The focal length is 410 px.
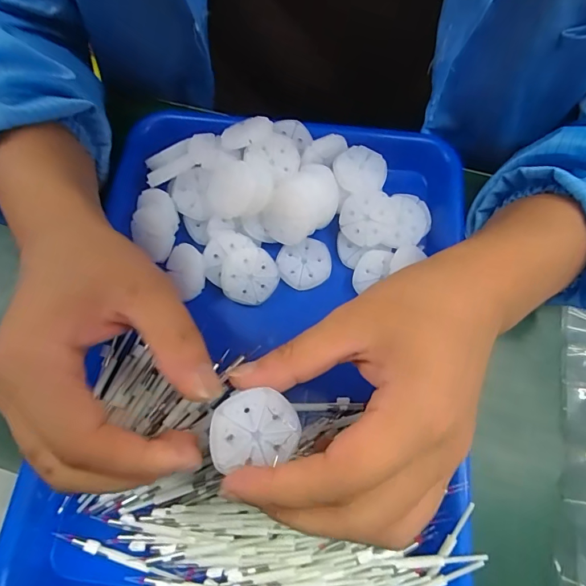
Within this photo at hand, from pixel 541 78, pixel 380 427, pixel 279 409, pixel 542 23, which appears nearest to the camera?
pixel 380 427

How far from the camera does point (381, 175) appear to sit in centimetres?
29.5

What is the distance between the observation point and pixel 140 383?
0.879ft

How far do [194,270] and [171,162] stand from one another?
8.4 centimetres

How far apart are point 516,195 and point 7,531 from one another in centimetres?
35.1

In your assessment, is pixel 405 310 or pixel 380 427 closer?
pixel 380 427

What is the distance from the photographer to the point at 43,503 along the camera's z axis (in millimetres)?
238

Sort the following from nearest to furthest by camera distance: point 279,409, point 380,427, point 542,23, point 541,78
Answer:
1. point 380,427
2. point 279,409
3. point 542,23
4. point 541,78

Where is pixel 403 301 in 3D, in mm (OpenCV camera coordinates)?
(52, 4, 195)

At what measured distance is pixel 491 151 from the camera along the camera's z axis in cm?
31.4

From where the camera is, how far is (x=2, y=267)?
12.34 inches

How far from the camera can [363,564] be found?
217 millimetres

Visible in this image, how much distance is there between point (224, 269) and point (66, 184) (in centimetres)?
10.3

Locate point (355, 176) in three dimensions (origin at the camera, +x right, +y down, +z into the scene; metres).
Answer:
(0.044, -0.083, 0.291)

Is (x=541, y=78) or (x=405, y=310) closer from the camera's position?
(x=405, y=310)

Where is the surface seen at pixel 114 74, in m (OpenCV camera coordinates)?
(-0.144, -0.176, 0.332)

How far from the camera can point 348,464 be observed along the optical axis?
0.500ft

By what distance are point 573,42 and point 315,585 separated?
0.323m

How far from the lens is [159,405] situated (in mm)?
263

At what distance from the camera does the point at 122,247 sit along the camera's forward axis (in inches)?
8.11

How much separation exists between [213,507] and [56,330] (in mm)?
137

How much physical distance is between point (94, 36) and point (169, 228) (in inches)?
6.00
